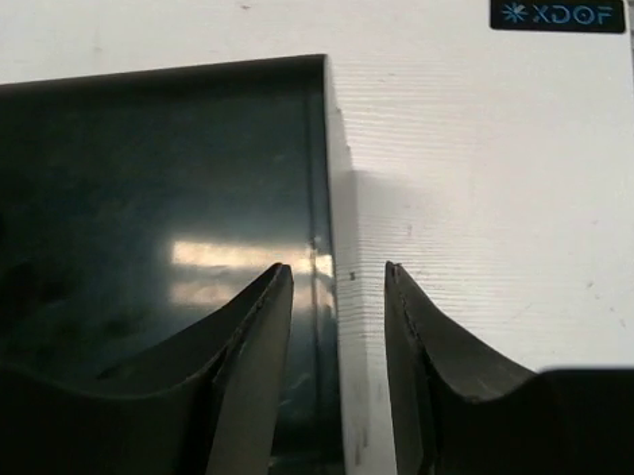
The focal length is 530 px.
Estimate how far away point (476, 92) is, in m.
0.42
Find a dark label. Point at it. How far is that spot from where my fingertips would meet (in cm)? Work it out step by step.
Where the fingertips would meet: pixel (336, 277), depth ≈ 14.9 cm
Dark label: pixel (513, 14), depth ≈ 43.8 cm
Ahead = object depth − fingertip depth = 43.8 − 14.9 = 28.9 cm
Right of the fingertips ≈ 13.5 cm
Down from the fingertips ≈ -18.7 cm
Distance = √(ahead² + right² + down²) = √(28.9² + 13.5² + (-18.7)²) = 37.0 cm
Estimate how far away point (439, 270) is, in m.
0.39
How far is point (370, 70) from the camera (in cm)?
43.2
